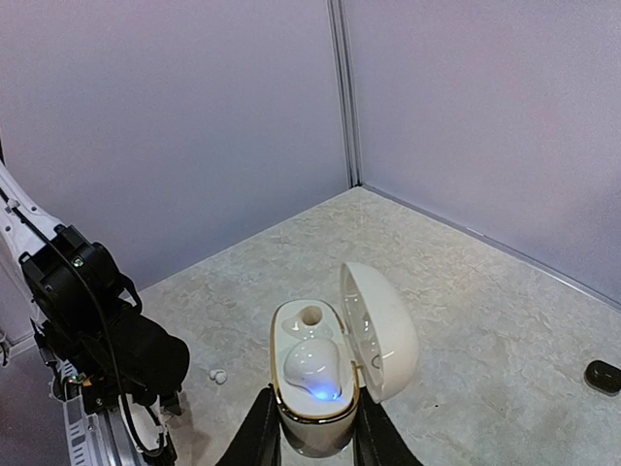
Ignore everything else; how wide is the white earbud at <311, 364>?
1.3 cm

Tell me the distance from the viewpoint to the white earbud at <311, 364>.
7.7 cm

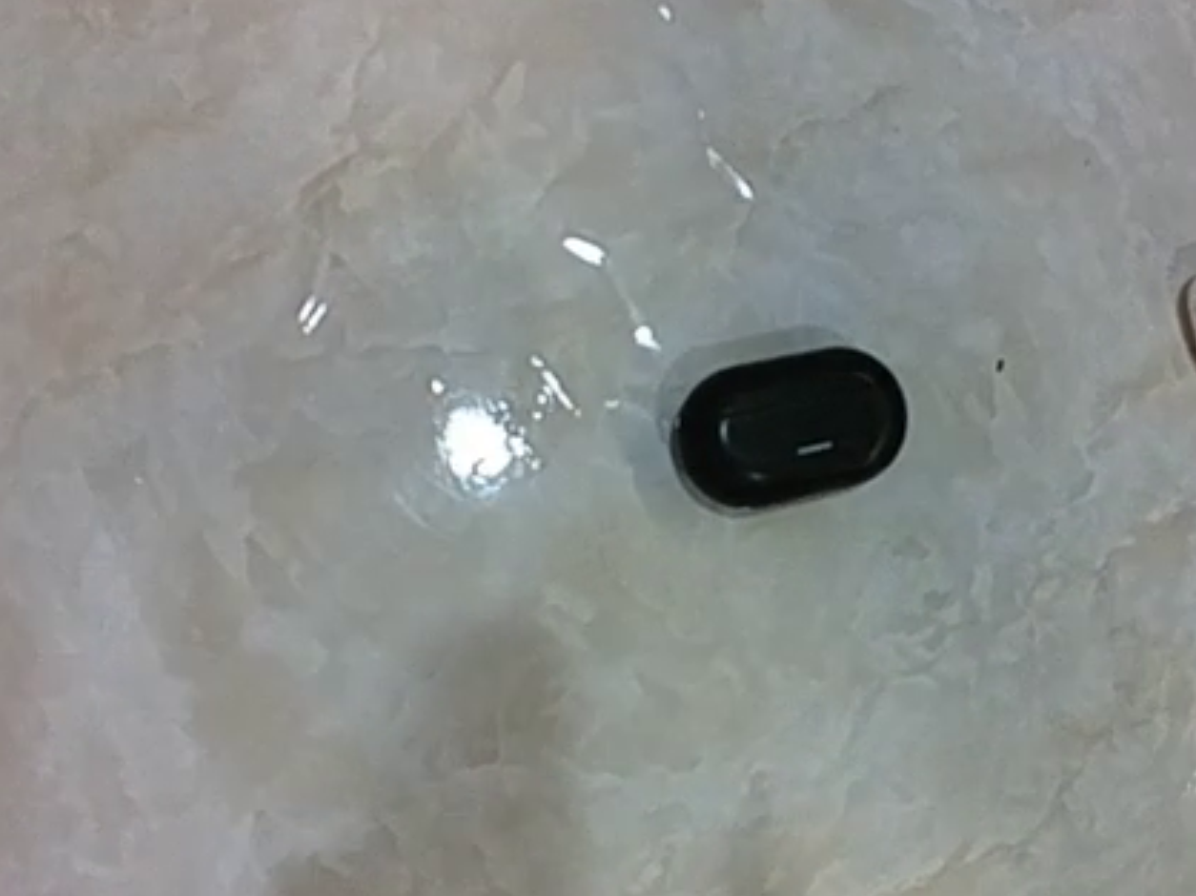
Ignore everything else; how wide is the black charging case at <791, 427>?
3.9 cm

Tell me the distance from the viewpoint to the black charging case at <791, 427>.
26.3 cm

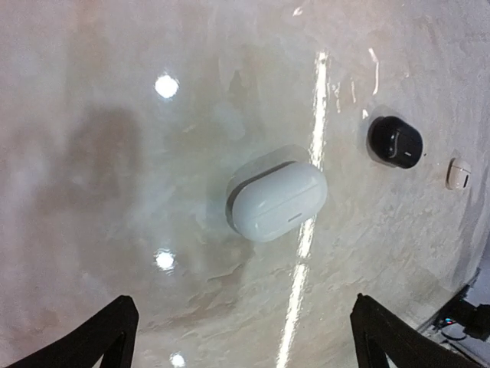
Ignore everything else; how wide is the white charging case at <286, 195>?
3.9 cm

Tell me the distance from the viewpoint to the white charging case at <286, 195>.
15.3 cm

